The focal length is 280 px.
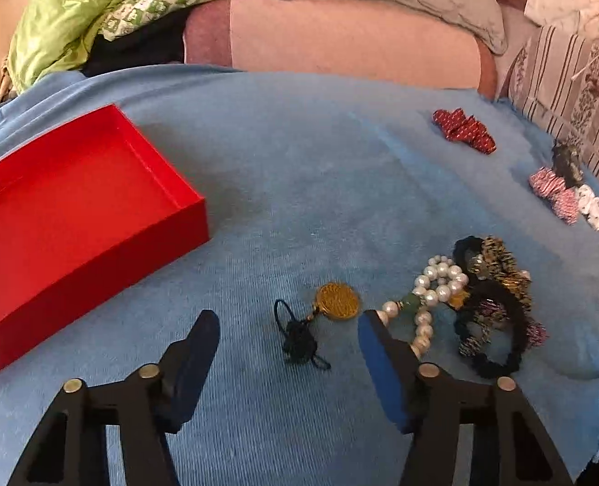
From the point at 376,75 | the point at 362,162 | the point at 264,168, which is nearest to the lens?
the point at 264,168

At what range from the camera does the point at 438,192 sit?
9.47 inches

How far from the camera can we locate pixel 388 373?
7.9 cm

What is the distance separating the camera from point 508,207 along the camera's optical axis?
0.245m

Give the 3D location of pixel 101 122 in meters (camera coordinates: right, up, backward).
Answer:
(-0.234, 0.144, -0.247)

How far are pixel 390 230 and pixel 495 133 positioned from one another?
0.401m

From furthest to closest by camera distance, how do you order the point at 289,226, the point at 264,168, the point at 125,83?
1. the point at 125,83
2. the point at 264,168
3. the point at 289,226

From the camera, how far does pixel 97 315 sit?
128 millimetres

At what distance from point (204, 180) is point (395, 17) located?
590 mm

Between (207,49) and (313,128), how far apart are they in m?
0.363

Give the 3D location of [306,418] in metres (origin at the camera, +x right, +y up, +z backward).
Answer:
(0.004, -0.081, -0.110)

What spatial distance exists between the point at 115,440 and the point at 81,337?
6.3cm

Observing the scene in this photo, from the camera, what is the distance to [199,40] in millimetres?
432

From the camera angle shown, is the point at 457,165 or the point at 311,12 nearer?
the point at 457,165

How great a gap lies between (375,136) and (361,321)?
250 mm

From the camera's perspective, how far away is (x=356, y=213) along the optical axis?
20.7 cm

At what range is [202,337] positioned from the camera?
92 mm

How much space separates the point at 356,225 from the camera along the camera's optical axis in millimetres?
198

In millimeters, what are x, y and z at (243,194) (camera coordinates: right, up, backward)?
(-43, 37, -209)

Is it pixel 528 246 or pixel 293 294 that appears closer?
pixel 293 294

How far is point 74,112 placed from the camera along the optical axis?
29.2cm

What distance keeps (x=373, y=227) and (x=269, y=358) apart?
0.119m
